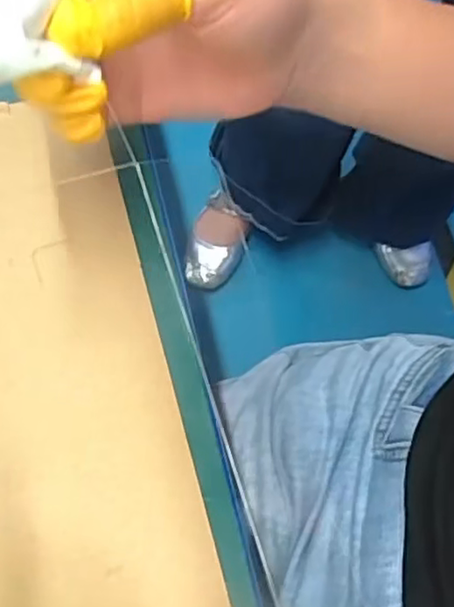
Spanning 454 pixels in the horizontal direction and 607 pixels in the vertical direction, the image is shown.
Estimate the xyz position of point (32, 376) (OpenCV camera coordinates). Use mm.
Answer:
(-82, 31, 262)

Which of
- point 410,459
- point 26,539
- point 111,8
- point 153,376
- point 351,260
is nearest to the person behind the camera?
point 111,8

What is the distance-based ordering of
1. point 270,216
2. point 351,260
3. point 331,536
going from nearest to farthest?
1. point 331,536
2. point 270,216
3. point 351,260

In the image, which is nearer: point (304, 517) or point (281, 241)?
point (304, 517)

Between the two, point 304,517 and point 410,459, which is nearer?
point 410,459

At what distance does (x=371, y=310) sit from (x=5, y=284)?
918mm

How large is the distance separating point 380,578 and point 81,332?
0.21 metres

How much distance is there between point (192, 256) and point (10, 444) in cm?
83.1

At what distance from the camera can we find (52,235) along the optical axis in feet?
0.93

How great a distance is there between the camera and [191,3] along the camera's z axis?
0.712 ft

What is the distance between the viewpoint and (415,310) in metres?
1.13

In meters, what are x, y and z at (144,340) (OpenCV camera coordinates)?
(-0.035, 0.016, 0.272)

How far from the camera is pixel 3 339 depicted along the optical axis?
266mm

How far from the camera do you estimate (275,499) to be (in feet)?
1.36

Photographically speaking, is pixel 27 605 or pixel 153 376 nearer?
pixel 27 605

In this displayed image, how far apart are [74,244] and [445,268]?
94.2 cm

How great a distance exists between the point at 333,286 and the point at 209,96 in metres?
0.87

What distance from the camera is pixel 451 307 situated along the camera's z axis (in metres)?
1.12

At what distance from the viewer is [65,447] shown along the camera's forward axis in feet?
0.83

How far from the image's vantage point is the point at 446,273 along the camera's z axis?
1.12 m

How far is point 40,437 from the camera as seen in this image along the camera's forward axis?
253 millimetres

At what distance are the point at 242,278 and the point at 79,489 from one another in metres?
0.85

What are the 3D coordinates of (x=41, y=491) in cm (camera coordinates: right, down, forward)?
(-7.4, 7.6, 24.5)
